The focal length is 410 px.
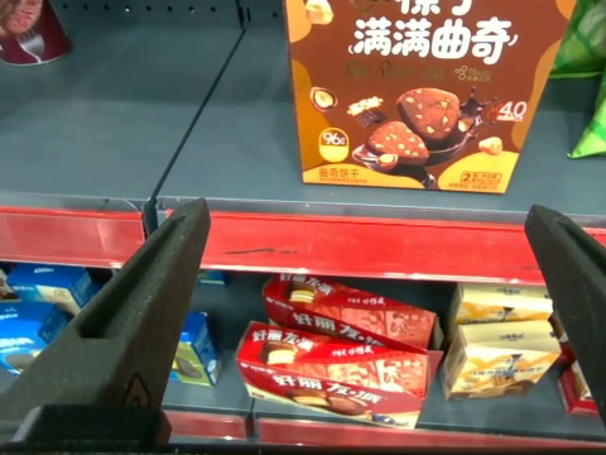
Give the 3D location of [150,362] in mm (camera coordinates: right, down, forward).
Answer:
(-31, 27, 86)

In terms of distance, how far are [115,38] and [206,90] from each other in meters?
0.169

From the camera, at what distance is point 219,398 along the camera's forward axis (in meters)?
0.642

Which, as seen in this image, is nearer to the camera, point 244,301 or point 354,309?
point 354,309

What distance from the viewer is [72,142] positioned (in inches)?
13.56

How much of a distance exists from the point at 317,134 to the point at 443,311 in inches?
18.12

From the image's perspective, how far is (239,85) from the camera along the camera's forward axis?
1.306 ft

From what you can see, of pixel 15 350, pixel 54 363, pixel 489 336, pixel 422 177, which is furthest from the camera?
pixel 15 350

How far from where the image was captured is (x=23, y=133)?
35.5 centimetres

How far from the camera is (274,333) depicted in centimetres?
57.0

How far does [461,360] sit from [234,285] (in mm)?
410

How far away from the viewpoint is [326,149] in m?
0.269

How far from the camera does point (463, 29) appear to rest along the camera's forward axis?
0.203 meters

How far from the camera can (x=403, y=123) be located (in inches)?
9.81

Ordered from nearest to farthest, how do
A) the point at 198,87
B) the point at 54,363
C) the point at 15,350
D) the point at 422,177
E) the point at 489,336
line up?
the point at 54,363 → the point at 422,177 → the point at 198,87 → the point at 489,336 → the point at 15,350

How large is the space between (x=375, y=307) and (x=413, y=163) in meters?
0.351

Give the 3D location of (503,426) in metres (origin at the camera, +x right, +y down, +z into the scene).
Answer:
(0.289, 0.288, 0.567)

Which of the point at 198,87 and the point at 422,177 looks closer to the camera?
the point at 422,177

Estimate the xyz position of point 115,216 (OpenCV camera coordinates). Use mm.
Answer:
(-126, -7, 291)

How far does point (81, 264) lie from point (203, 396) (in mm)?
407

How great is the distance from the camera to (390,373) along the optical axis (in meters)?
0.518

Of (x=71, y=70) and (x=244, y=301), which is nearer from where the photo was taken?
(x=71, y=70)

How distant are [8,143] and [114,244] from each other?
13.5 centimetres
